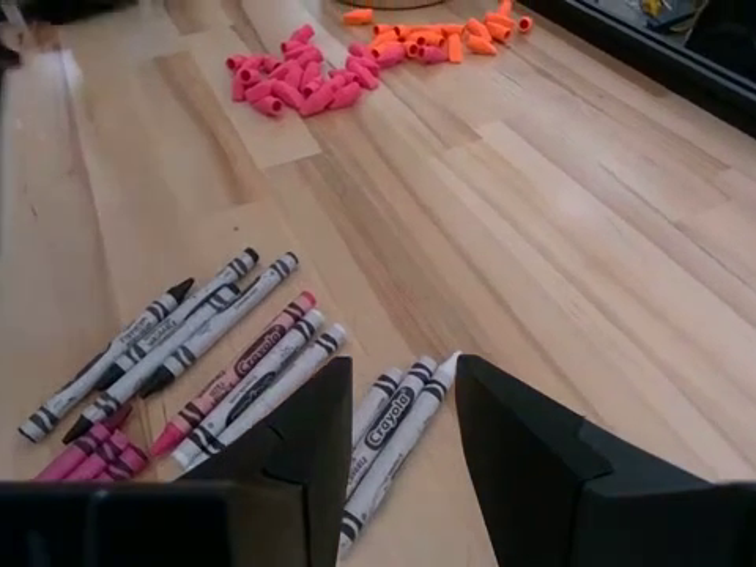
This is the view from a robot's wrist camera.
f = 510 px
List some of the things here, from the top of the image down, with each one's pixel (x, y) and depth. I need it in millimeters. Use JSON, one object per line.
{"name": "pink crayon", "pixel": [394, 54], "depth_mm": 380}
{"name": "pink crayon", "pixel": [429, 54], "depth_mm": 380}
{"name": "pink crayon", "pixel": [263, 88], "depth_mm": 346}
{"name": "pink crayon", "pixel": [287, 93], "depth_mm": 342}
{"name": "pink crayon", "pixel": [345, 96], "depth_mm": 342}
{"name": "pink crayon", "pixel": [270, 106], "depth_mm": 334}
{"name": "white crayon", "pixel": [237, 268], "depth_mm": 244}
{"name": "white crayon", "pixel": [194, 347], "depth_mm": 213}
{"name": "white crayon", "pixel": [265, 374], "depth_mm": 205}
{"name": "white crayon", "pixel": [383, 388], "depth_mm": 202}
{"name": "pink crayon", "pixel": [196, 410], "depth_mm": 196}
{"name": "white crayon", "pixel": [46, 418], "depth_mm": 195}
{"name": "white crayon", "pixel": [377, 435], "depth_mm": 188}
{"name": "pink crayon", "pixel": [107, 452], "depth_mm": 184}
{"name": "pink crayon", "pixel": [76, 452], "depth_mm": 184}
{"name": "white crayon", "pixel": [377, 482], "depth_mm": 178}

